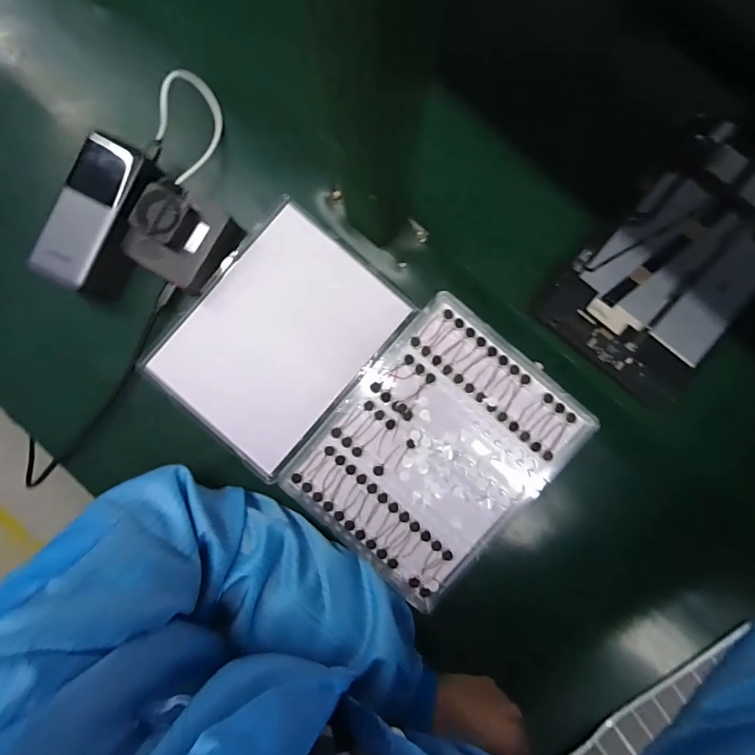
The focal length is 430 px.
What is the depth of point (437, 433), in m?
0.347
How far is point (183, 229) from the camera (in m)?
0.350
